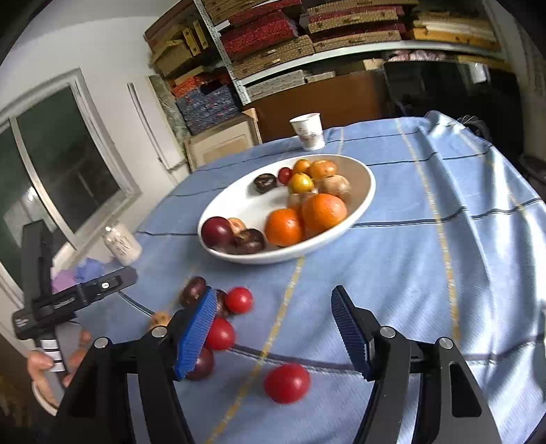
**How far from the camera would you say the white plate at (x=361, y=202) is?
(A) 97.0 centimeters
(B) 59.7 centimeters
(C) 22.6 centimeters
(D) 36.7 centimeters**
(C) 22.6 centimeters

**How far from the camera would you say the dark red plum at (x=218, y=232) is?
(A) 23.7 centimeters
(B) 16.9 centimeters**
(A) 23.7 centimeters

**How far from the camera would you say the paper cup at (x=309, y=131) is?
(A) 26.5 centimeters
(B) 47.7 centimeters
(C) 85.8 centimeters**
(B) 47.7 centimeters

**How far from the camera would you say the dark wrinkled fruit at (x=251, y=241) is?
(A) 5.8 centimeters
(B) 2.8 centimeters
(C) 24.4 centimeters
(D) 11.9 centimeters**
(C) 24.4 centimeters

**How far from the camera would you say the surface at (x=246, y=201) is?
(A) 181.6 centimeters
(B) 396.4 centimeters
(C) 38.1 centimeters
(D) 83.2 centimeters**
(C) 38.1 centimeters

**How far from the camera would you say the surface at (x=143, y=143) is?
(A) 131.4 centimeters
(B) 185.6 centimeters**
(A) 131.4 centimeters

